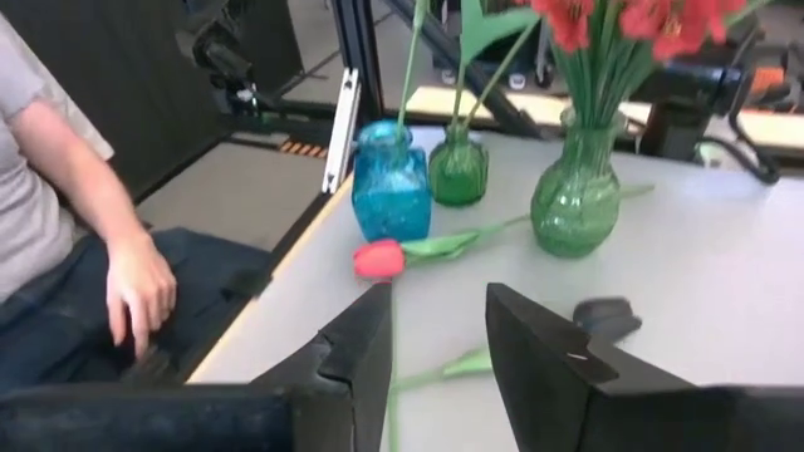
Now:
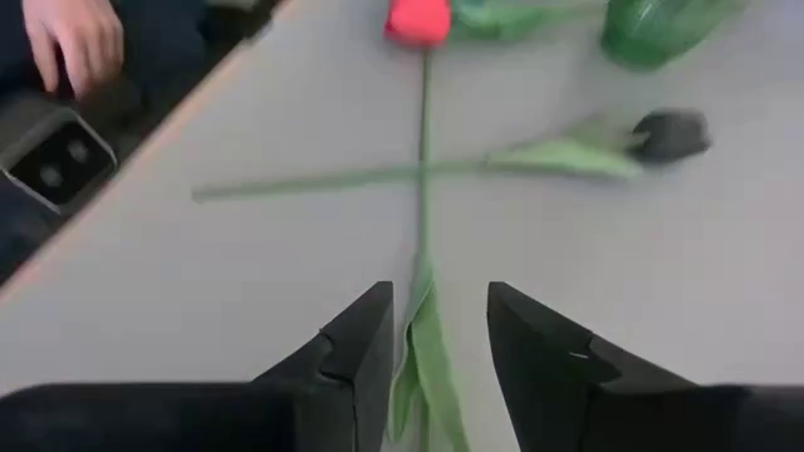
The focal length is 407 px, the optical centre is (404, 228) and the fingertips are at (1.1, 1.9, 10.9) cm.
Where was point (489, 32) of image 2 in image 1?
[437, 257]
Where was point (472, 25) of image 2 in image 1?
[422, 255]
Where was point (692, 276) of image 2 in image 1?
out of view
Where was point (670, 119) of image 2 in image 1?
[595, 308]
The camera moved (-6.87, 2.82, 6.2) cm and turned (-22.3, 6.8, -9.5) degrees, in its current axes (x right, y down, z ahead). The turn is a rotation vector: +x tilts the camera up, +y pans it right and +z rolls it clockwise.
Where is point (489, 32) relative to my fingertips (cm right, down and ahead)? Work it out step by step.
Same point in image 1: (437, 257)
Lens distortion: small
With the camera's turn undone = (437, 257) rotated by (22.3, -6.8, 9.5) degrees = (397, 96)
Shift in x = 397 − 489 = -92 px
Pixels from centre = 397 − 404 = -7 px
Depth = (focal length × move right − pixels from centre × move ahead) / shift = (407 × (-6.87) − (-7) × 6.2) / (-92) = (-2796.09 − (-43.4)) / (-92) = -2752.69 / (-92) = 29.9 cm
Right of the camera ≈ 6.3 cm
Down from the camera ≈ -14.6 cm
From the fingertips = (right, down, depth) − fingertips = (6.3, -14.6, 29.9) − (1.1, 1.9, 10.9) = (5.2, -16.5, 19.0) cm
Would the fingertips close on that exact spot? no
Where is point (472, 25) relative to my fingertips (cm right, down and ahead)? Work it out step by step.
Same point in image 1: (422, 255)
Lens distortion: small
With the camera's turn undone = (422, 255) rotated by (22.3, -6.8, 9.5) degrees = (382, 91)
Shift in x = 382 − 472 = -90 px
Pixels from centre = 382 − 404 = -22 px
Depth = (focal length × move right − pixels from centre × move ahead) / shift = (407 × (-6.87) − (-22) × 6.2) / (-90) = (-2796.09 − (-136.4)) / (-90) = -2659.69 / (-90) = 29.6 cm
Right of the camera ≈ 5.1 cm
Down from the camera ≈ -14.9 cm
From the fingertips = (right, down, depth) − fingertips = (5.1, -14.9, 29.6) − (1.1, 1.9, 10.9) = (4.0, -16.8, 18.7) cm
Would the fingertips close on that exact spot? no
